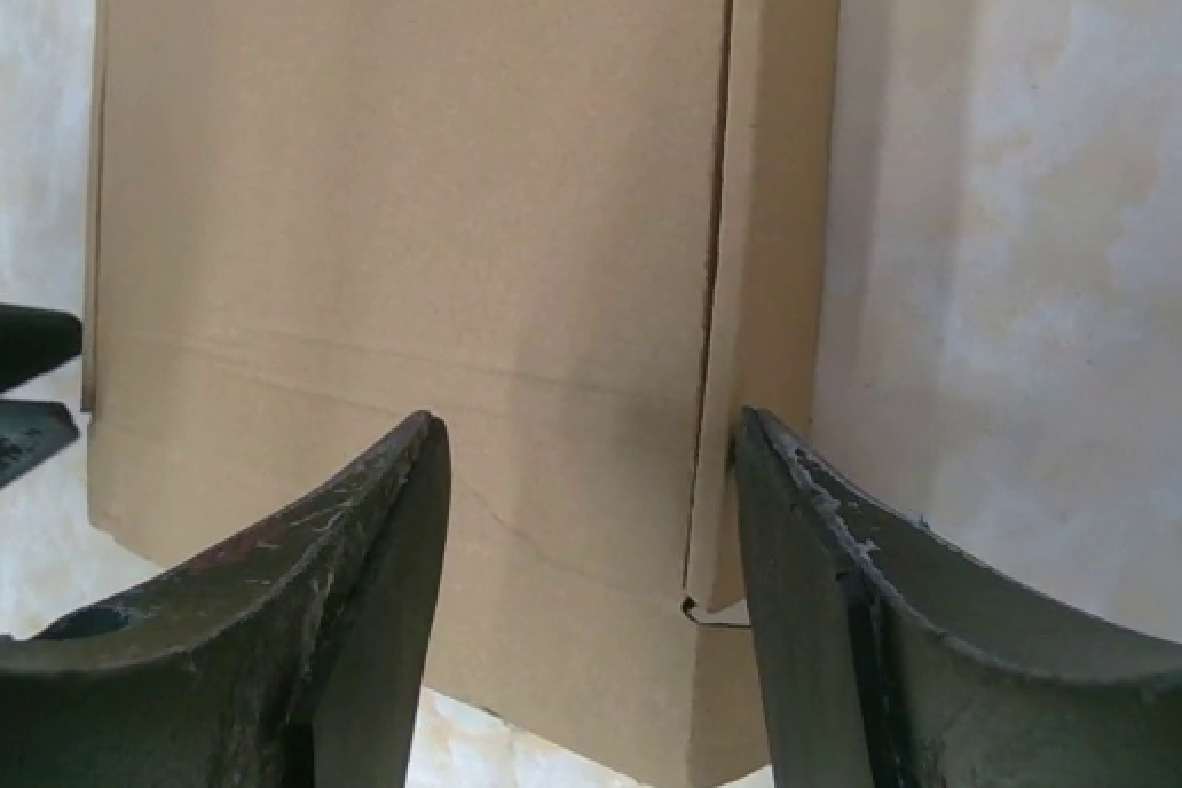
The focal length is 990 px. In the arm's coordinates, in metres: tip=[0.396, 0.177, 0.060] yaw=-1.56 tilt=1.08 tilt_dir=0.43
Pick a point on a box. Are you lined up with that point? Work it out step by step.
Box: at (466, 49)
Where the gripper would land if lowered straight down: (627, 429)
Error right in the picture ≈ -0.033 m
Error up in the picture ≈ 0.066 m
Picture right, in the arm's axes = (cos(yaw), sin(yaw)) = (cos(-1.56), sin(-1.56)) = (0.011, -1.000)
Picture up, in the arm's axes = (-sin(yaw), cos(yaw)) = (1.000, 0.011)
Move = error right × picture right + error up × picture up = -0.033 × (0.011, -1.000) + 0.066 × (1.000, 0.011) = (0.066, 0.034) m
New position = tip + move = (0.396, 0.177) + (0.066, 0.034) = (0.462, 0.211) m
Length of the move = √(0.066² + 0.034²) = 0.074 m
Lined up (within 0.02 m)? 0.074 ≥ 0.02, so no
